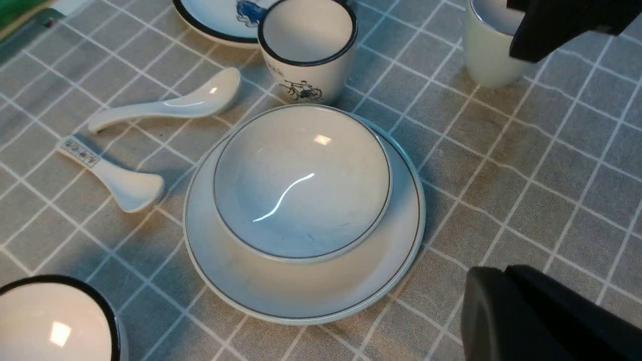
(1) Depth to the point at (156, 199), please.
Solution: Around 13.5 inches.
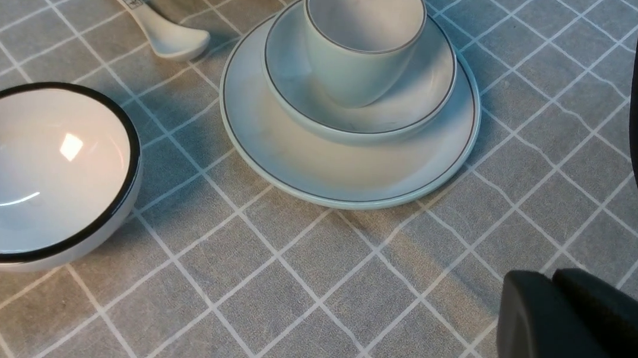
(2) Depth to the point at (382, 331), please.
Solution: Around 12.3 inches.
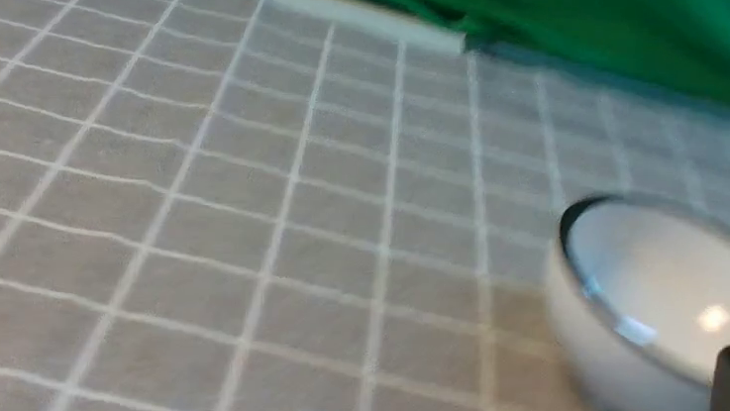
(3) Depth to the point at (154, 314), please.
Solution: Around 12.8 inches.
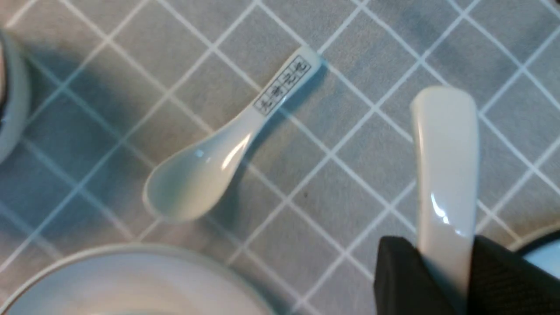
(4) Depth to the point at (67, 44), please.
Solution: Around 9.3 inches.
